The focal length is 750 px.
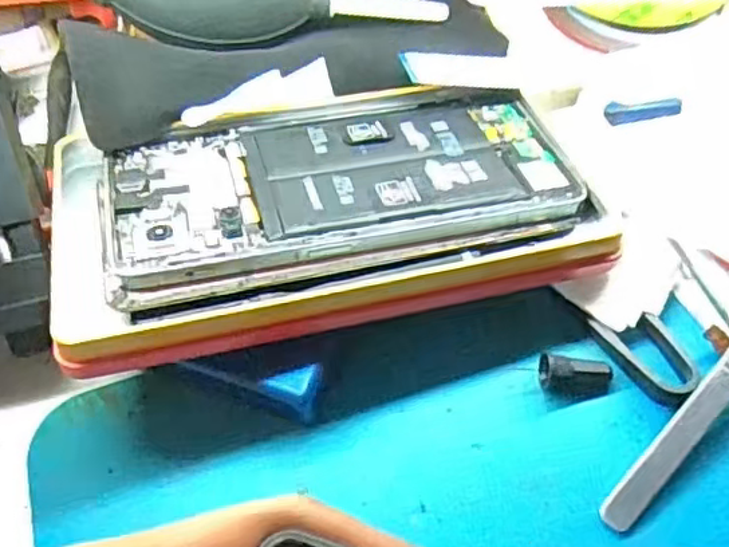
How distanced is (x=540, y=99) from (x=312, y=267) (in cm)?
12.2

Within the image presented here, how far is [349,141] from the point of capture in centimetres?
27.3

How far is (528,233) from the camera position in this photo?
25.1 cm

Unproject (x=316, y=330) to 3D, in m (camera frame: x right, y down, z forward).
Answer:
(-0.015, 0.018, 0.235)

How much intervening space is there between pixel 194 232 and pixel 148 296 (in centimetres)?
2.6

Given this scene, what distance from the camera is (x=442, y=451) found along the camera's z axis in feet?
0.758

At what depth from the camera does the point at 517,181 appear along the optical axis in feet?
0.844

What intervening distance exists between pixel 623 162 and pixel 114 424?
0.200m

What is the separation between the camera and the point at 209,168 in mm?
264

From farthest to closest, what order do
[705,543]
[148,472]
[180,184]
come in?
[180,184] > [148,472] > [705,543]

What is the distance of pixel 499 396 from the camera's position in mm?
238

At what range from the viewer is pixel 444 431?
234mm

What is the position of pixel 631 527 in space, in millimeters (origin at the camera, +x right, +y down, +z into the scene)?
(75, 72, 213)

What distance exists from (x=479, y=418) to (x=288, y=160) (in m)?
0.110

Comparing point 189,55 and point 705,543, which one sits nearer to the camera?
point 705,543

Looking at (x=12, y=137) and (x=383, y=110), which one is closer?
(x=12, y=137)

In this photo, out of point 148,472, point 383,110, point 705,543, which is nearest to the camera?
point 705,543

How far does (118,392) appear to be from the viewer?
0.808ft

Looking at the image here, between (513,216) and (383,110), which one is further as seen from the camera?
(383,110)

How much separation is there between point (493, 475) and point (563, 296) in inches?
2.49

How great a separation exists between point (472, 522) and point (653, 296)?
0.095 m

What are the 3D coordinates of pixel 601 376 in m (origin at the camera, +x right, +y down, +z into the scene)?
(0.074, 0.032, 0.235)

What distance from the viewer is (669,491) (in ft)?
0.715
